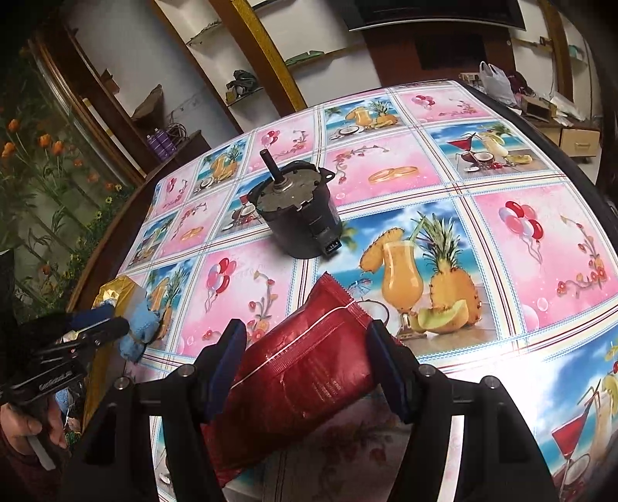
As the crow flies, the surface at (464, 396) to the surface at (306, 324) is 99 millimetres.
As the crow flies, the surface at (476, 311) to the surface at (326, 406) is 106 millimetres.
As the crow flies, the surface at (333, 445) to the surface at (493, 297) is 134 millimetres.
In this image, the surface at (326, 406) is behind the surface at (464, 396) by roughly 49 millimetres.
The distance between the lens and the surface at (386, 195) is 210 millimetres.
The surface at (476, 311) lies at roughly 119 millimetres from the camera.
